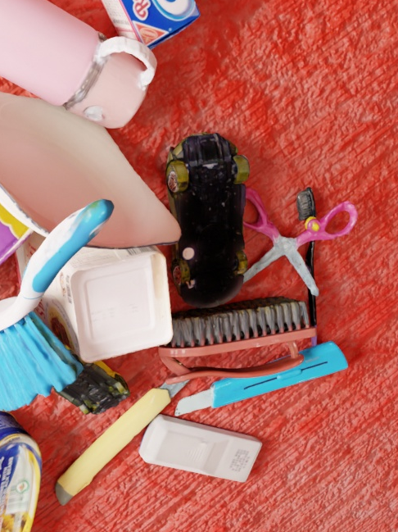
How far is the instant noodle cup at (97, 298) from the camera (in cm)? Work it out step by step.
Edges: (38, 309), (170, 308)
True size across the line of sight ≈ 10.7 cm
Size in the image = √((170 − 38)² + (309 − 308)²) = 132 px
Focal length ≈ 750 px
Depth = focal length × true size ÷ size in the image = 750 × 10.7 ÷ 132 = 60.8 cm
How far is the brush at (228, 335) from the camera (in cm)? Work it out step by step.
Edges: (159, 353), (315, 328)
True size across the line of sight ≈ 14.9 cm
Size in the image = √((315 − 159)² + (353 − 328)²) = 158 px
Depth = focal length × true size ÷ size in the image = 750 × 14.9 ÷ 158 = 70.7 cm
